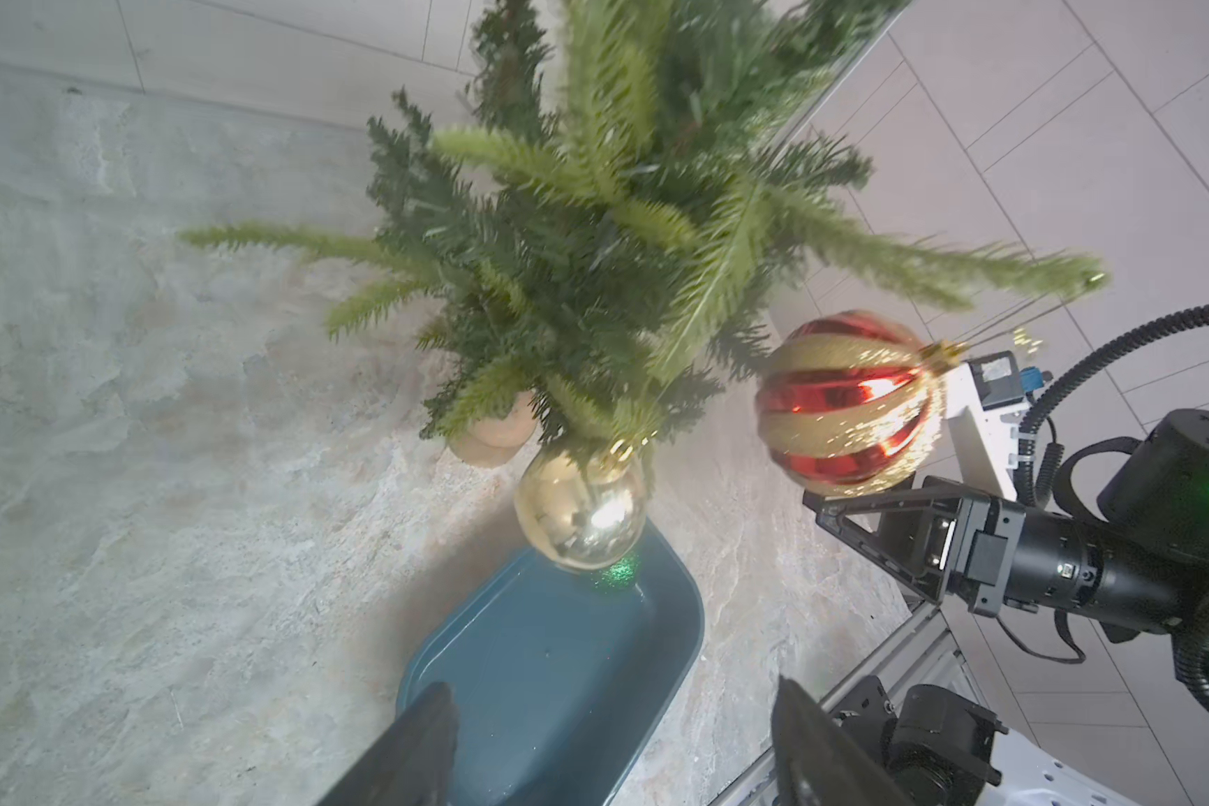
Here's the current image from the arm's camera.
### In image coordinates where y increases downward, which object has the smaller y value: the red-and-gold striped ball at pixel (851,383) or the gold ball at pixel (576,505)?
the red-and-gold striped ball

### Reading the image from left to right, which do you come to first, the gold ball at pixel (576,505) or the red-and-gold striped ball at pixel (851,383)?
the gold ball

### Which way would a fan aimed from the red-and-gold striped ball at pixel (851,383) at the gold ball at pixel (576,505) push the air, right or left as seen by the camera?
left

